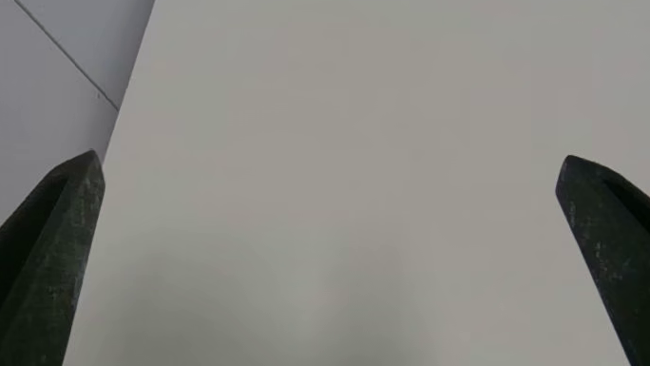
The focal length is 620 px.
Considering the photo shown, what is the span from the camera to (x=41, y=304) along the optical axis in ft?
0.28

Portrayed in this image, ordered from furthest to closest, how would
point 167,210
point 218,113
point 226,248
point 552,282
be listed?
point 218,113
point 167,210
point 226,248
point 552,282

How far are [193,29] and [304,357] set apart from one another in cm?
22.2

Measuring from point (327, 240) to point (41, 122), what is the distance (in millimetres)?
168

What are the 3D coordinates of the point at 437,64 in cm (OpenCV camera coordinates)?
(5.7, -6.1, 31.8)

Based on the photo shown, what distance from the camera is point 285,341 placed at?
26.7 centimetres

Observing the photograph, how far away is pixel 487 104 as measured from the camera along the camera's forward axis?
0.977 ft

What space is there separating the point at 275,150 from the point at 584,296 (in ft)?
0.52

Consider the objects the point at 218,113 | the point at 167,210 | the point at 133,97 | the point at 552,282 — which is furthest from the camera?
the point at 133,97

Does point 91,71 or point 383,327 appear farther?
point 91,71

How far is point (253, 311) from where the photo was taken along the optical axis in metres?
0.28

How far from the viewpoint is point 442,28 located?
32.9 cm

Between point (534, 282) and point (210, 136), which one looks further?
point (210, 136)

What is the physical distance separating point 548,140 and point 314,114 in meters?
0.12

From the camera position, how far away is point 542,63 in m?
0.30

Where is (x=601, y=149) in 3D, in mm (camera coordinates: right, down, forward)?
(119, -14, 272)

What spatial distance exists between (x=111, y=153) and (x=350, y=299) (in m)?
0.17

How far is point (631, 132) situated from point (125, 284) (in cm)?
24.5

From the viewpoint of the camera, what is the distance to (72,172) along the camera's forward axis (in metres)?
0.11

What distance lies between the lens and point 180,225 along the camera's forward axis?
0.31 metres

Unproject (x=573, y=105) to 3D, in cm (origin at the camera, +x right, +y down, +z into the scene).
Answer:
(11.2, -3.5, 28.6)

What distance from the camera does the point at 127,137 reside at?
0.35 metres

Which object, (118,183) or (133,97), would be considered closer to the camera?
(118,183)
